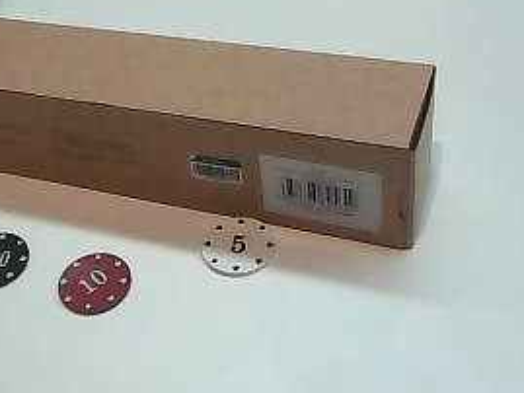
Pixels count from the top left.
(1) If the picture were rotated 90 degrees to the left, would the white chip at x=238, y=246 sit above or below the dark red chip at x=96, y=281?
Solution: above
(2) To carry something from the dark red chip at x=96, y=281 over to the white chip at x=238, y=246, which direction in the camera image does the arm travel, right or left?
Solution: right
